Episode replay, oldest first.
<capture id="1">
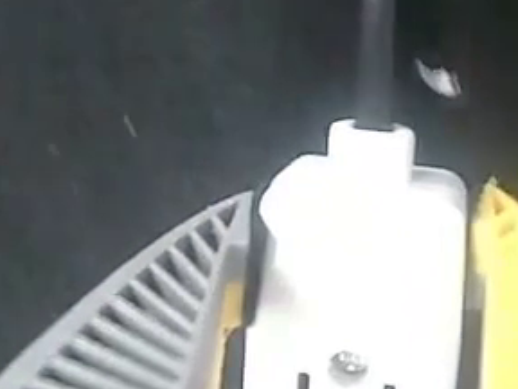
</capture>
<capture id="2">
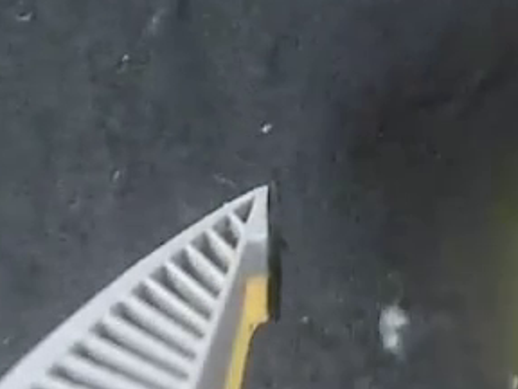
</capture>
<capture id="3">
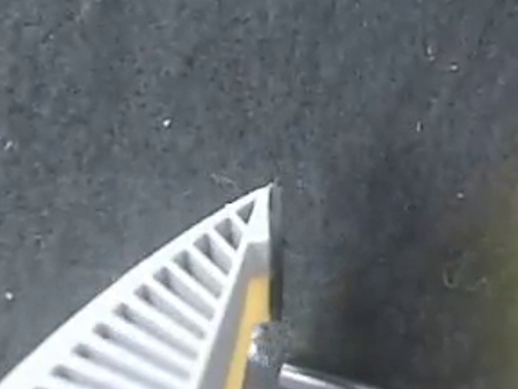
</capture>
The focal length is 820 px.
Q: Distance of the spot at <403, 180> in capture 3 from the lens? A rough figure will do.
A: Somewhere near 14 cm.
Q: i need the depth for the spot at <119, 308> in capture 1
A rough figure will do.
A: It's 10 cm away.
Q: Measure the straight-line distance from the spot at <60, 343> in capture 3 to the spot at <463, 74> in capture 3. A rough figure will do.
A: About 8 cm apart.
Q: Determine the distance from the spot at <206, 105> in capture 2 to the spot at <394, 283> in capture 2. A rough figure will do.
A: It comes to 5 cm.
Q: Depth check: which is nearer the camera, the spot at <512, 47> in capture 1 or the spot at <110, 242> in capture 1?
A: It looks like the spot at <512, 47> in capture 1 is nearer.
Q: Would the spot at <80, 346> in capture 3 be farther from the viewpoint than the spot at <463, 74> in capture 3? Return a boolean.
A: false
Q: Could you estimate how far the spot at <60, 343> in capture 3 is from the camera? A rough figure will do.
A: 10 cm, roughly.
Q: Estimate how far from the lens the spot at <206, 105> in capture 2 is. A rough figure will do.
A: The spot at <206, 105> in capture 2 sits about 15 cm away.
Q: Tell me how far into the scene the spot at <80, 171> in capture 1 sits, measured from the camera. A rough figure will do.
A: About 14 cm.
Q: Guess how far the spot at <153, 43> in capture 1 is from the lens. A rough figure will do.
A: I'd estimate 13 cm.
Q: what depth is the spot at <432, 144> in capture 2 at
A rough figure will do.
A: Around 14 cm.
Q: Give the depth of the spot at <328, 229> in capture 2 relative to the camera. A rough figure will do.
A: Depth: 14 cm.
